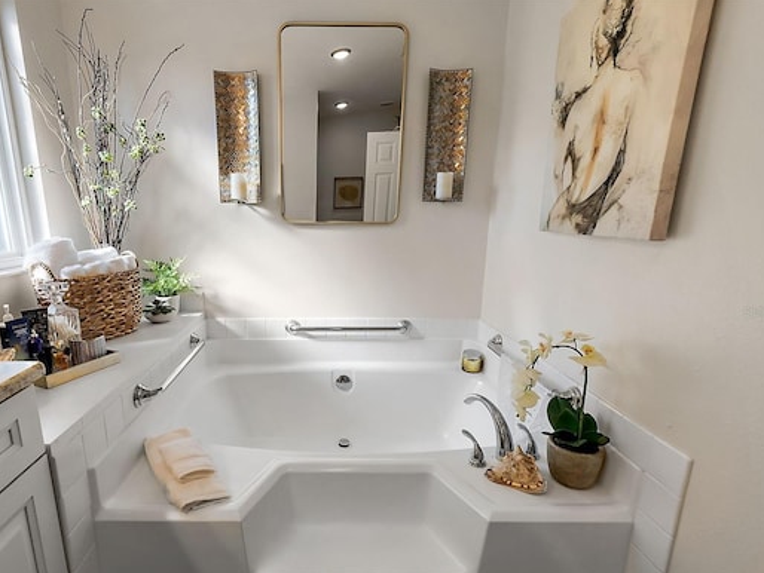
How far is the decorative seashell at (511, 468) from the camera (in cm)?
123.6
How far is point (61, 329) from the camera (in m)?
1.348
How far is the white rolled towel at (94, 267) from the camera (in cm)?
156.8
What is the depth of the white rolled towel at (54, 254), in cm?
149.6
